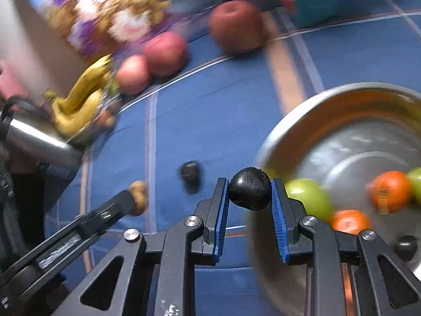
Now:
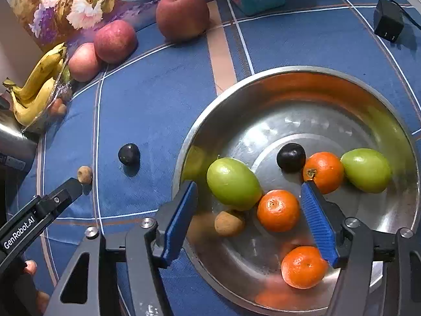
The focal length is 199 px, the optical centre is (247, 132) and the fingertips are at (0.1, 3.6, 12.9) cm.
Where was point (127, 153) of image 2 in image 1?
[191, 171]
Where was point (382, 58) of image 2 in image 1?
out of view
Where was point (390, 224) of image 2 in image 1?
out of view
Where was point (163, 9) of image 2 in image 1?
[218, 22]
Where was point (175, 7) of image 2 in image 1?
[231, 19]
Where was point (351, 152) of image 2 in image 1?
[416, 170]
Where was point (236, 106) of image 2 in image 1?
[308, 124]
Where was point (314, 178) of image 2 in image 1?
[387, 198]
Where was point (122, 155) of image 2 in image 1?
[185, 172]
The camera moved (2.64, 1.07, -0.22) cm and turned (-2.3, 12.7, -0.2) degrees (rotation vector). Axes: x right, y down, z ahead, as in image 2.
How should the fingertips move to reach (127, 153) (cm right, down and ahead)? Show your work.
Same point in image 1: (191, 171)
Lens distortion: too large to triangulate
Depth ≈ 19.7 cm
Right of the camera ≈ -13.7 cm
Down from the camera ≈ 2.4 cm
From the fingertips = (right, down, depth) − fingertips = (-13.7, 2.4, 19.7) − (0.1, 3.6, 12.9) = (-13.8, -1.2, 6.8) cm
Between the fingers? no
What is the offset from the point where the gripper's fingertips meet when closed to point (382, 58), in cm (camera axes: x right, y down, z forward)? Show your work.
Same point in image 1: out of view, so can't triangulate
Depth ≈ 21.4 cm
Right of the camera ≈ 18.5 cm
Down from the camera ≈ -10.2 cm
From the fingertips = (right, down, depth) − fingertips = (18.5, -10.2, 21.4) − (0.1, 3.6, 12.9) = (18.4, -13.8, 8.5) cm
Between the fingers? no
